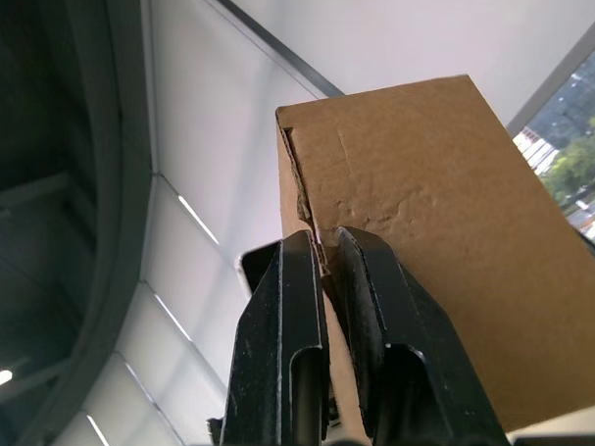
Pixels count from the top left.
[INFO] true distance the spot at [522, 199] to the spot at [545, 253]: 18 millimeters
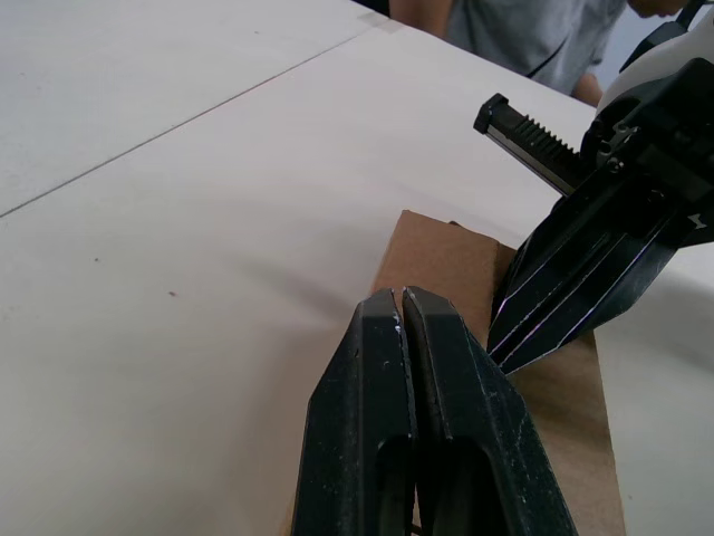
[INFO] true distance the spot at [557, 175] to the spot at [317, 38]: 355 millimeters
